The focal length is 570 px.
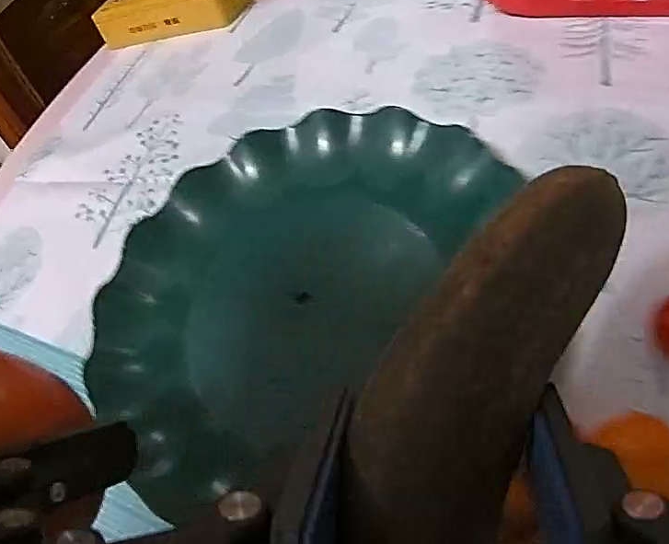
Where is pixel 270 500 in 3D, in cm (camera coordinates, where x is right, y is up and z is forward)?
(-1.1, -3.5, 8.3)

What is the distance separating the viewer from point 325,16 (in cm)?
46.3

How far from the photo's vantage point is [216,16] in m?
0.501

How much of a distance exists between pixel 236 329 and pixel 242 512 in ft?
0.692

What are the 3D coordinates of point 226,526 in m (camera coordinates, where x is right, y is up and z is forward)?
(-0.017, -0.036, 0.075)

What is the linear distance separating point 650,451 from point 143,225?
0.953 ft

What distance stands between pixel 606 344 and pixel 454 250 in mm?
86

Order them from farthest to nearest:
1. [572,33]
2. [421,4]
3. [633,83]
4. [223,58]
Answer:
1. [223,58]
2. [421,4]
3. [572,33]
4. [633,83]

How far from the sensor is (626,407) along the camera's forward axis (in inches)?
8.09

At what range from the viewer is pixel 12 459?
11.4 cm

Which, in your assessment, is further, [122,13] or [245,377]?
[122,13]

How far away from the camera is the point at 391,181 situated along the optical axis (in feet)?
0.996

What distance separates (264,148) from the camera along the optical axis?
0.337m

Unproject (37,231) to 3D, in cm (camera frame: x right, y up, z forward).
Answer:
(-24.5, 3.0, 41.5)

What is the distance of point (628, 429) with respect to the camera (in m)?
0.165

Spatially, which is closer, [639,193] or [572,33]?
[639,193]

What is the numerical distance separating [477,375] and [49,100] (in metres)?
1.434

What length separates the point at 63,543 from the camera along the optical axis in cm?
7.1

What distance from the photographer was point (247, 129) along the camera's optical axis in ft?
1.291

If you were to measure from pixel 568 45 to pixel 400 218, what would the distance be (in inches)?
7.44

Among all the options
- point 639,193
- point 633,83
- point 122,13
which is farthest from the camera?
point 122,13

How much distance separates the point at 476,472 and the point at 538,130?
0.865 feet

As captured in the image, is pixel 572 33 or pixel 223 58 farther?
pixel 223 58
